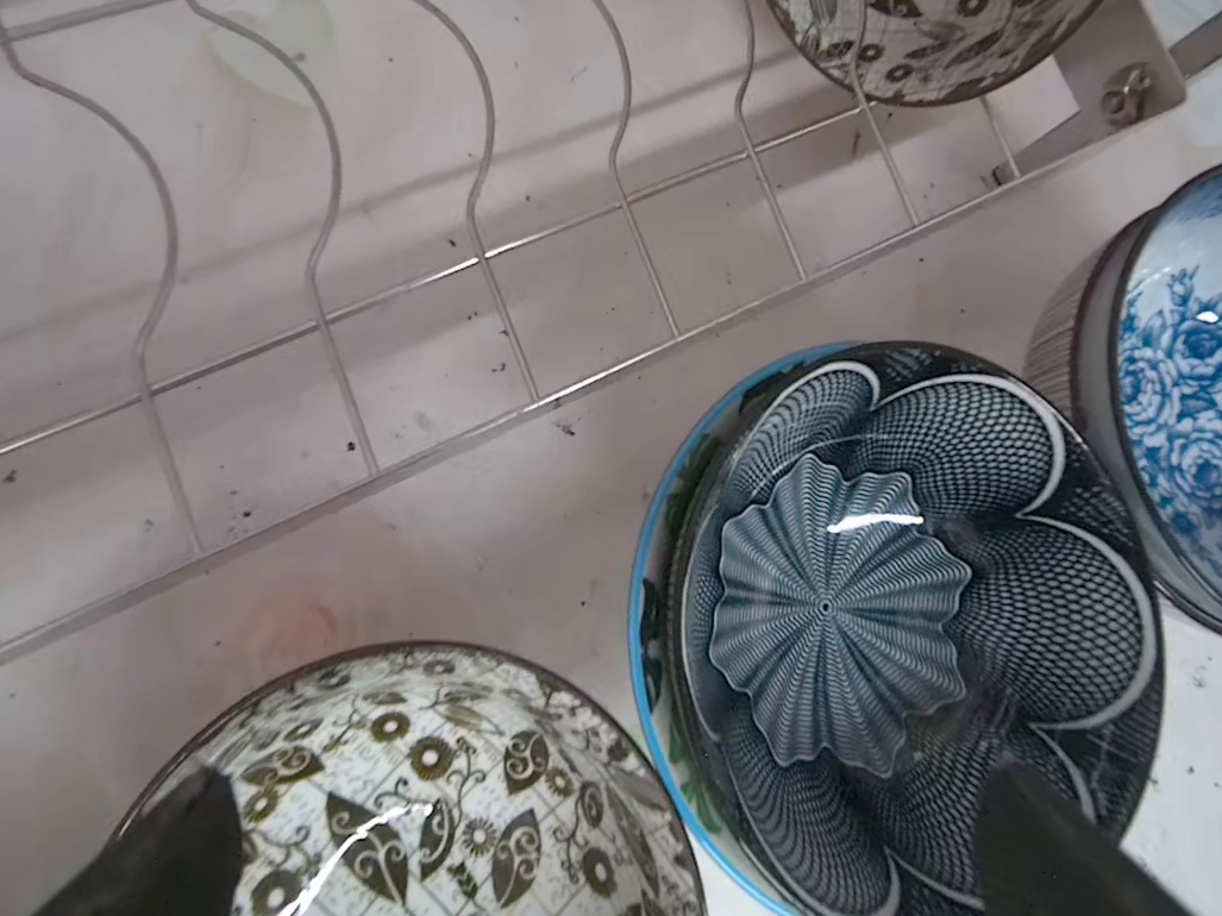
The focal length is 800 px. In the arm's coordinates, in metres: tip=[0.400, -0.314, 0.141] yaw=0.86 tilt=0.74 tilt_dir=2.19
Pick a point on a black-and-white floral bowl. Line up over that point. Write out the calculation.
Black-and-white floral bowl: pixel (442, 888)
Going straight down, the gripper lands at: (525, 720)
Offset right in the picture ≈ -0.016 m
Offset up in the picture ≈ -0.039 m
Picture right, in the arm's axes = (cos(yaw), sin(yaw)) = (cos(0.86), sin(0.86)) = (0.652, 0.758)
Picture up, in the arm's axes = (-sin(yaw), cos(yaw)) = (-0.758, 0.652)
Move = offset right × picture right + offset up × picture up = -0.016 × (0.652, 0.758) + (-0.039) × (-0.758, 0.652) = (0.019, -0.038) m
Goal = tip + move = (0.400, -0.314) + (0.019, -0.038) = (0.419, -0.352) m
Length of the move = √(0.019² + (-0.038)²) = 0.042 m
Already lined up (within 0.02 m)? 0.042 ≥ 0.02, so no
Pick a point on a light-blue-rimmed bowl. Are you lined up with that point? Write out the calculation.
Light-blue-rimmed bowl: pixel (646, 618)
Going straight down, the gripper lands at: (525, 720)
Offset right in the picture ≈ 0.023 m
Offset up in the picture ≈ 0.020 m
Picture right, in the arm's axes = (cos(yaw), sin(yaw)) = (cos(0.86), sin(0.86)) = (0.652, 0.758)
Picture up, in the arm's axes = (-sin(yaw), cos(yaw)) = (-0.758, 0.652)
Move = offset right × picture right + offset up × picture up = 0.023 × (0.652, 0.758) + 0.020 × (-0.758, 0.652) = (0.000, 0.030) m
Goal = tip + move = (0.400, -0.314) + (0.000, 0.030) = (0.400, -0.284) m
Length of the move = √(0.000² + 0.030²) = 0.030 m
Lined up (within 0.02 m)? 0.030 ≥ 0.02, so no
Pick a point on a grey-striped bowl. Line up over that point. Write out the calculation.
Grey-striped bowl: pixel (1063, 332)
Going straight down, the gripper lands at: (525, 720)
Offset right in the picture ≈ 0.136 m
Offset up in the picture ≈ 0.084 m
Picture right, in the arm's axes = (cos(yaw), sin(yaw)) = (cos(0.86), sin(0.86)) = (0.652, 0.758)
Picture up, in the arm's axes = (-sin(yaw), cos(yaw)) = (-0.758, 0.652)
Move = offset right × picture right + offset up × picture up = 0.136 × (0.652, 0.758) + 0.084 × (-0.758, 0.652) = (0.025, 0.158) m
Goal = tip + move = (0.400, -0.314) + (0.025, 0.158) = (0.425, -0.156) m
Length of the move = √(0.025² + 0.158²) = 0.160 m
Already lined up (within 0.02 m)? 0.160 ≥ 0.02, so no
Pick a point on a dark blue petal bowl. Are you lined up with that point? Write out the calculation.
Dark blue petal bowl: pixel (860, 629)
Going straight down, the gripper lands at: (525, 720)
Offset right in the picture ≈ 0.090 m
Offset up in the picture ≈ 0.015 m
Picture right, in the arm's axes = (cos(yaw), sin(yaw)) = (cos(0.86), sin(0.86)) = (0.652, 0.758)
Picture up, in the arm's axes = (-sin(yaw), cos(yaw)) = (-0.758, 0.652)
Move = offset right × picture right + offset up × picture up = 0.090 × (0.652, 0.758) + 0.015 × (-0.758, 0.652) = (0.047, 0.078) m
Goal = tip + move = (0.400, -0.314) + (0.047, 0.078) = (0.447, -0.236) m
Length of the move = √(0.047² + 0.078²) = 0.091 m
Lined up (within 0.02 m)? 0.091 ≥ 0.02, so no
